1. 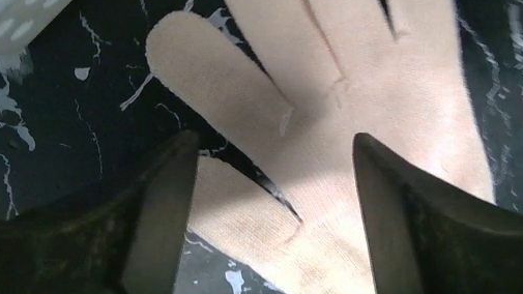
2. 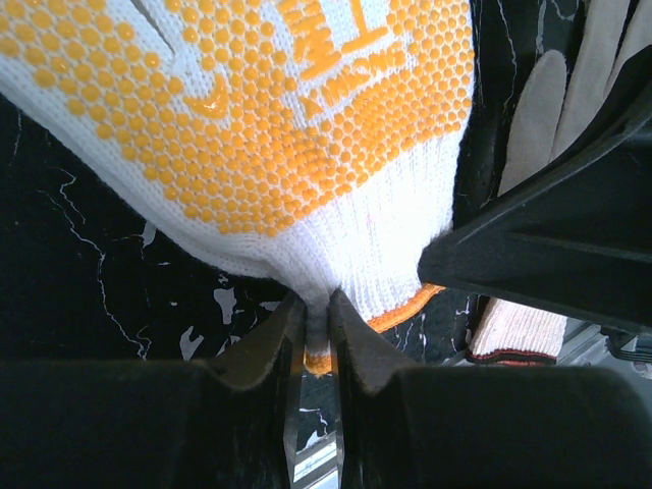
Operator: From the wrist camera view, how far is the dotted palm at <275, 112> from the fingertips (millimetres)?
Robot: Approximately 69 mm
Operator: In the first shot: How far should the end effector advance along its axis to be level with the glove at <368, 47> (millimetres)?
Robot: Approximately 43 mm
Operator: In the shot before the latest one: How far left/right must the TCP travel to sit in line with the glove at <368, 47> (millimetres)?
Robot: 39 mm to the right
